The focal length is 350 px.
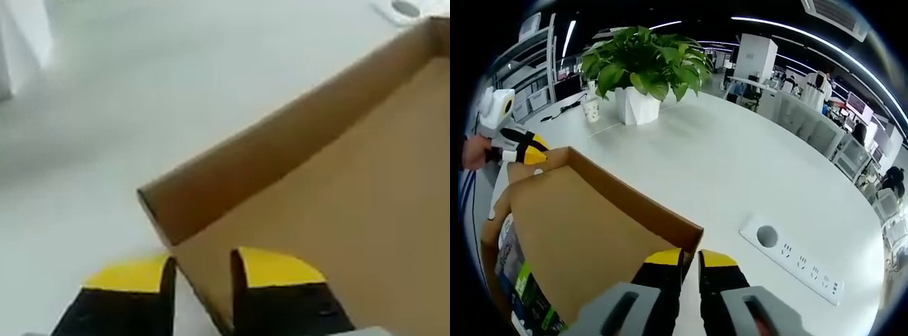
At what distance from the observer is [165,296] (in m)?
0.091

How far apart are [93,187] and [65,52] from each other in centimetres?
18.0

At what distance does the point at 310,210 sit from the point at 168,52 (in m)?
0.213

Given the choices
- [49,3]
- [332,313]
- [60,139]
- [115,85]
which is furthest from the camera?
[49,3]

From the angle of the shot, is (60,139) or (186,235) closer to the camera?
(186,235)

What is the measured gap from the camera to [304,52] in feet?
1.063

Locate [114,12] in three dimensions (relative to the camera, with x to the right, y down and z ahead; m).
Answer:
(-0.131, -0.182, 0.376)

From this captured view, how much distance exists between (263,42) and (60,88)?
0.203 m

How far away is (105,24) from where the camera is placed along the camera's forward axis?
0.361 m

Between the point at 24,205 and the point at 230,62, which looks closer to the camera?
the point at 24,205

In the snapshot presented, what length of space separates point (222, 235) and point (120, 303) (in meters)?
0.115

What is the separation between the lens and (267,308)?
0.084 m

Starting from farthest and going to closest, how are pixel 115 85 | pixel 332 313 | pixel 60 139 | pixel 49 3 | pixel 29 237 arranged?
pixel 49 3
pixel 115 85
pixel 60 139
pixel 29 237
pixel 332 313

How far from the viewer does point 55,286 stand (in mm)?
195

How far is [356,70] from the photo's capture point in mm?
231

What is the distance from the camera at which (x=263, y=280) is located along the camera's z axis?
97 mm

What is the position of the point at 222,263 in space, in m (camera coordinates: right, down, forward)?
(-0.001, 0.052, 0.185)

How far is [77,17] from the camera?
37.4 cm

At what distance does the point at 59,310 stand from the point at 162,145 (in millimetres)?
140

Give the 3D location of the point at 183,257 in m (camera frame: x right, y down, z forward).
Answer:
(-0.021, 0.049, 0.189)

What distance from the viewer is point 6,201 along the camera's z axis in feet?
0.749

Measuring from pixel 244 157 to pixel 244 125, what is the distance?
0.253 feet

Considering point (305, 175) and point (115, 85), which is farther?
point (115, 85)
